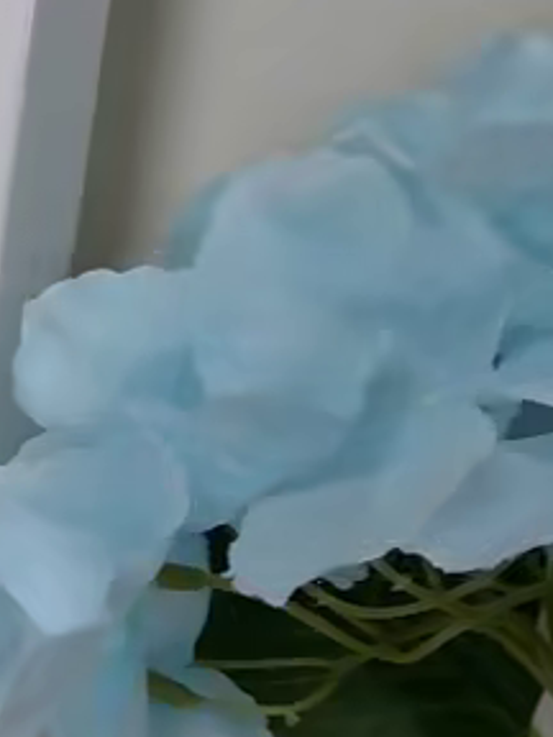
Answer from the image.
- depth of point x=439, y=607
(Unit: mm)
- Approximately 184 millimeters
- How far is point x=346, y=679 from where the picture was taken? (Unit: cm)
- Approximately 18.6 centimeters
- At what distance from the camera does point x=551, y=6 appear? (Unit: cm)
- Approximately 18.8 centimeters
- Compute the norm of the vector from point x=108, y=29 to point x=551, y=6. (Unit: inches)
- Approximately 3.4 inches
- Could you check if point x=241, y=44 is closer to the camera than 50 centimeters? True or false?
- True
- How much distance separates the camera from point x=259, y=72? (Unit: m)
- Approximately 0.197 meters
